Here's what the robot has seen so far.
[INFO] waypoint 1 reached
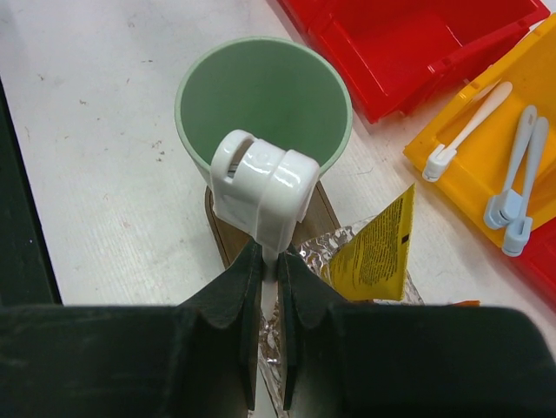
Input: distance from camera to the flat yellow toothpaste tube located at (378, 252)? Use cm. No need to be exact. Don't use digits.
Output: Fifteen centimetres
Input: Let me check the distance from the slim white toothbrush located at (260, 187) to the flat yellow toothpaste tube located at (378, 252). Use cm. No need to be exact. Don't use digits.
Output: Ten centimetres
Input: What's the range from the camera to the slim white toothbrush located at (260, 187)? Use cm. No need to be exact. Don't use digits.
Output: Seven centimetres
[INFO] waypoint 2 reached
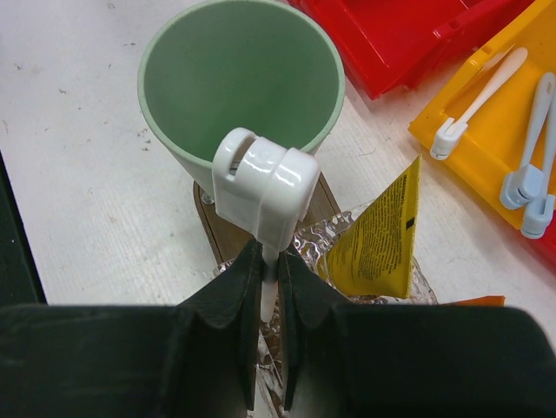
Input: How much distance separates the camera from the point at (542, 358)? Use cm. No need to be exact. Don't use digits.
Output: Three centimetres
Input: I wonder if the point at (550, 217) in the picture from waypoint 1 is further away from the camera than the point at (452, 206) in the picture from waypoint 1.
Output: No
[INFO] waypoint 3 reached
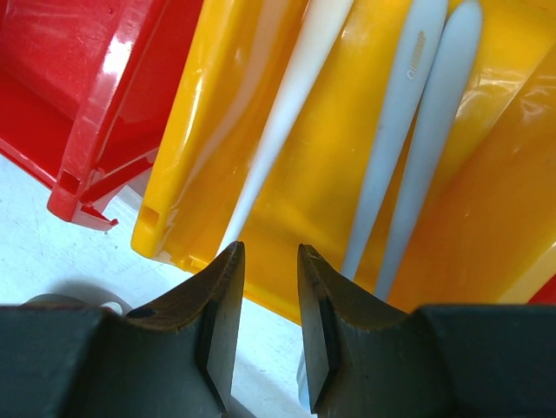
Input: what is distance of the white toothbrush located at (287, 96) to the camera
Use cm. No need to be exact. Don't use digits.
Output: Thirteen centimetres
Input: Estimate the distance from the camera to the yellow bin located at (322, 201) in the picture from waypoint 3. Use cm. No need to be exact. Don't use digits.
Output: Eighteen centimetres
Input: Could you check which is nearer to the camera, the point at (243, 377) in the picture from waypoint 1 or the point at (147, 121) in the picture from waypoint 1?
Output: The point at (243, 377) in the picture from waypoint 1
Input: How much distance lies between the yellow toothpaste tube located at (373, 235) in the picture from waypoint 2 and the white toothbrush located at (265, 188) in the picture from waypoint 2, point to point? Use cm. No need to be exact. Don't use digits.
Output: Eight centimetres
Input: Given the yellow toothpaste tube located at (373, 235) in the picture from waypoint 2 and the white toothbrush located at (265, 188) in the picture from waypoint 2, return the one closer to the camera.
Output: The white toothbrush
